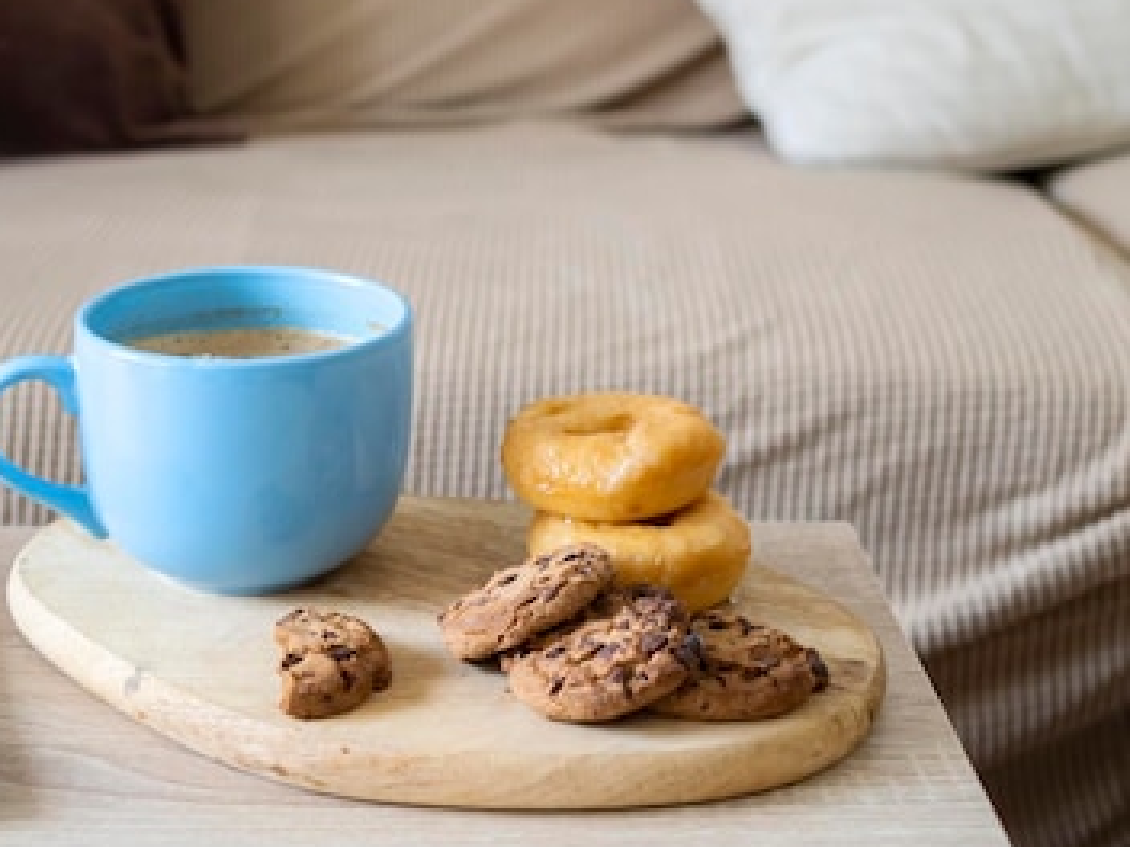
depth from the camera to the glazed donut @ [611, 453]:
1.159 meters
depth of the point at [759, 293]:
1.659 meters
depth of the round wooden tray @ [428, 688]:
1.085 meters
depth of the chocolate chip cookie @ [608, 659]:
1.065 meters
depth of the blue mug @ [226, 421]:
1.113 meters
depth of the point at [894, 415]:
1.589 meters
